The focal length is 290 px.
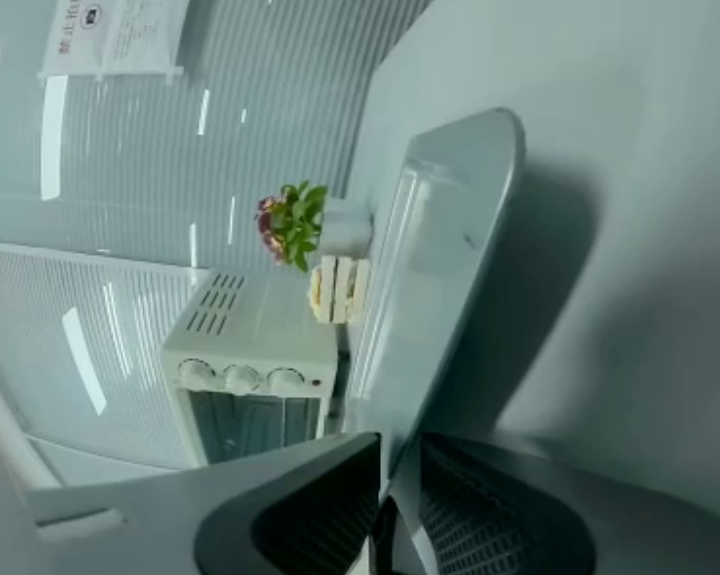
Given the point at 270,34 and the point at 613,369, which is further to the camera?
the point at 270,34

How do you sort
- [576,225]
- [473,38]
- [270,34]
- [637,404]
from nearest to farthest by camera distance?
[637,404] → [576,225] → [473,38] → [270,34]

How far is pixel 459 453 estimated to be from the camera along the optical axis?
87mm

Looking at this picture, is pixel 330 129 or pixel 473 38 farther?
pixel 330 129

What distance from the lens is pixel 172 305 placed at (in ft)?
2.85

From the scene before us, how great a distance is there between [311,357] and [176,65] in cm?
78.1

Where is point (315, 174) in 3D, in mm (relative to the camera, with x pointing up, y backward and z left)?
(298, -757, 122)

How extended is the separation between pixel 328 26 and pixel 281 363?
76.8 cm

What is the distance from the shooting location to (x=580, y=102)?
0.08m

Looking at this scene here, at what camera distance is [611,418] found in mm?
59

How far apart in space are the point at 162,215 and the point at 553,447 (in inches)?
37.33

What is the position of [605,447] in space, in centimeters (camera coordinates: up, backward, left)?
(-4.6, -5.9, -6.8)

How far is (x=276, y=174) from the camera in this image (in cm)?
74.7

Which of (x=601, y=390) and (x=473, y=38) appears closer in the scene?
(x=601, y=390)

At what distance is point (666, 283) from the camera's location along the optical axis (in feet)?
0.16

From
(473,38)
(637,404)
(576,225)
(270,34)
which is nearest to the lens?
(637,404)

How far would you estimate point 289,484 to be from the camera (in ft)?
0.22

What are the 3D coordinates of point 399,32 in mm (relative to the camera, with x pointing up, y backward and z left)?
(648, -607, -77)

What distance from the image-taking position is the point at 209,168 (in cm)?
72.0

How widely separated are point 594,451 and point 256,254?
86.4cm

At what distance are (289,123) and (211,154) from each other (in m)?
0.22

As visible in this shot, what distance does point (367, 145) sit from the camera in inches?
20.64

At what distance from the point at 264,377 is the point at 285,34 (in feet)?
2.51
